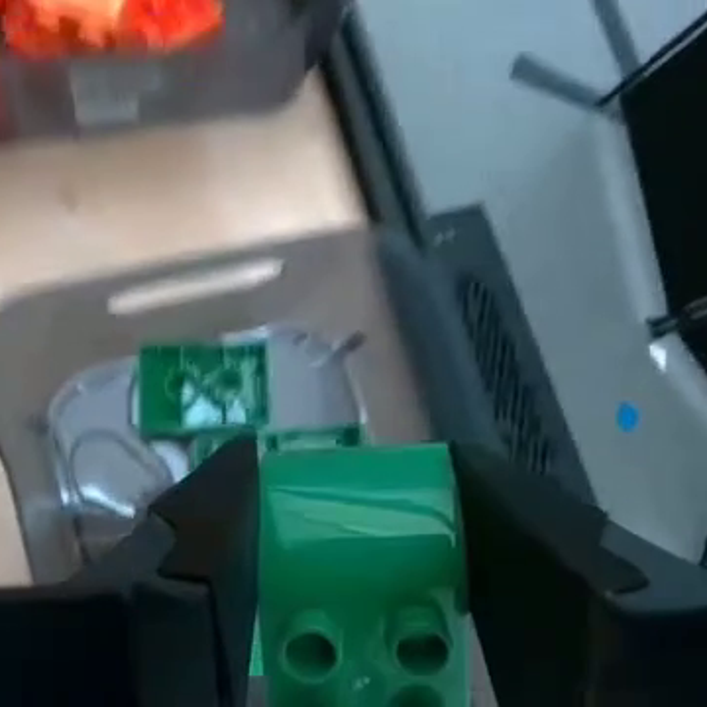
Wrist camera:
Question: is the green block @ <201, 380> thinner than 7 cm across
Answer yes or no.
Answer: Yes.

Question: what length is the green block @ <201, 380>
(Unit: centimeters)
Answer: The longest side of the green block @ <201, 380> is approximately 4.7 cm.

